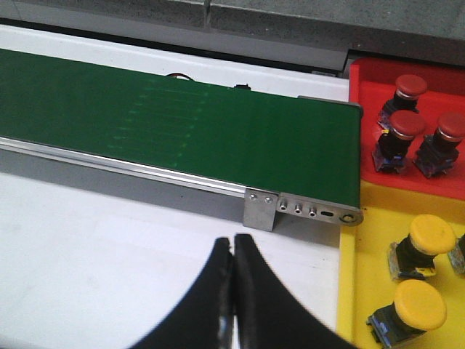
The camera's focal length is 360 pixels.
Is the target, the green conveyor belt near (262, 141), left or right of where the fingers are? right
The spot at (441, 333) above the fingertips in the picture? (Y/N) N
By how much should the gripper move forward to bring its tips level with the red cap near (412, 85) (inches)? approx. 13.9 inches
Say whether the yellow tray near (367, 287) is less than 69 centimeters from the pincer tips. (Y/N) Y
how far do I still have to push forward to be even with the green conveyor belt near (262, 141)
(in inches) approx. 10.9 inches
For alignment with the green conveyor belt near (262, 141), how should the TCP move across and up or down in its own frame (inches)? 1.2 inches to the right, then 1.6 inches down
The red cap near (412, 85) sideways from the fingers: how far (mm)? 218 millimeters to the right
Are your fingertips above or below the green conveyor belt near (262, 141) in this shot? below
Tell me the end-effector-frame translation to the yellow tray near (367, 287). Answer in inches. 5.2 inches to the right, then 6.6 inches down, then 7.7 inches forward
